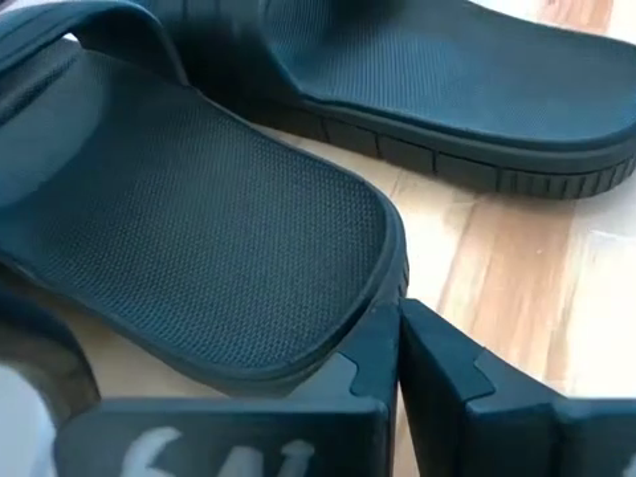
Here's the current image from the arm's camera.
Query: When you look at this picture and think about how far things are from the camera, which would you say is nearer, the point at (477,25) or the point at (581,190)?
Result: point at (581,190)
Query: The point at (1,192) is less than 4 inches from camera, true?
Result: No
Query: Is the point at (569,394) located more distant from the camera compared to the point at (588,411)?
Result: Yes
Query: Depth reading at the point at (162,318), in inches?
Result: 5.1
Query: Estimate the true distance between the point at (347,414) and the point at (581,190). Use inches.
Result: 5.6
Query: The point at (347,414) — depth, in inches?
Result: 1.3
